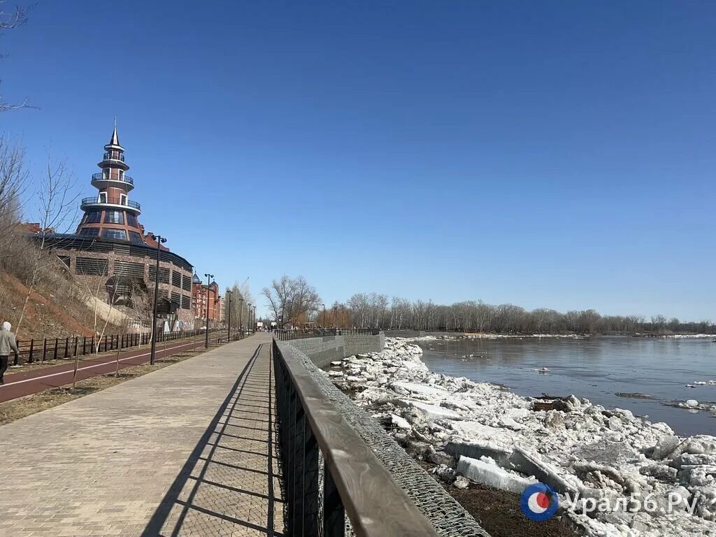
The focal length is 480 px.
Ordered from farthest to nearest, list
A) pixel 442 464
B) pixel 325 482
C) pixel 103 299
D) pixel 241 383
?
pixel 103 299 > pixel 241 383 > pixel 442 464 > pixel 325 482

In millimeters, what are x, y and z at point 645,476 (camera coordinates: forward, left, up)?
(9094, -5398, -3912)

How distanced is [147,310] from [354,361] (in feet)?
87.6

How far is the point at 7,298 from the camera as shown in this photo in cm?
3061

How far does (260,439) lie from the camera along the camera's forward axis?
24.3 feet

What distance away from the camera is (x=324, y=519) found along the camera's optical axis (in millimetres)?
2252

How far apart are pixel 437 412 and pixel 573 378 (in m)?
18.9

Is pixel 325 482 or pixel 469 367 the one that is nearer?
pixel 325 482

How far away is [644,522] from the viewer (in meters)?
6.79

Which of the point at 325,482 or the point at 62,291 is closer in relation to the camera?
the point at 325,482

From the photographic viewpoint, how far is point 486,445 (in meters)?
9.74

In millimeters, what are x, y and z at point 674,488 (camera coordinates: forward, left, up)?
(8266, -5409, -3759)

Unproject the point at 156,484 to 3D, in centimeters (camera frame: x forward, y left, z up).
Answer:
(514, 215, -230)

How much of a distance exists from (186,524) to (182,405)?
22.0 ft

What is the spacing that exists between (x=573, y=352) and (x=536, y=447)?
5210 cm

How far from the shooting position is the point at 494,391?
21109mm

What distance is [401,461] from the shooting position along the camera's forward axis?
385cm

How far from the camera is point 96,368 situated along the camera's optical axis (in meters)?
18.1

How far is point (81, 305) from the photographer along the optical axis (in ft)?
139

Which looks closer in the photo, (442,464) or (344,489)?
(344,489)

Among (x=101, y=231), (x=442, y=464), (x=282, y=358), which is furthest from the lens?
(x=101, y=231)

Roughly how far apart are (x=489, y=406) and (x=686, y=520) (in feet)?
32.6

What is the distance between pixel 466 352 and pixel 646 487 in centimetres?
4923
